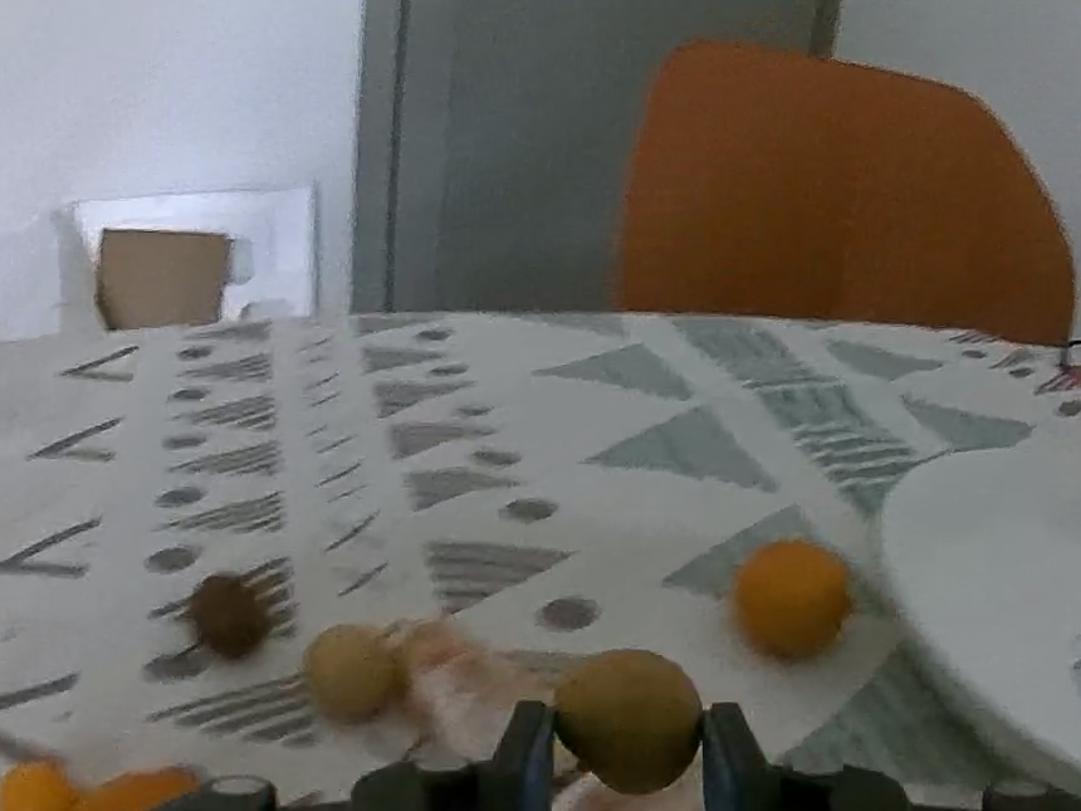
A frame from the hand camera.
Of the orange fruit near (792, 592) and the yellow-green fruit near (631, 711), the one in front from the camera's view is the yellow-green fruit.
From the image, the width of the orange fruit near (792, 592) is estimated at 0.038 metres.
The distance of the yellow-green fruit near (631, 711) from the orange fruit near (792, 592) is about 0.161 metres.
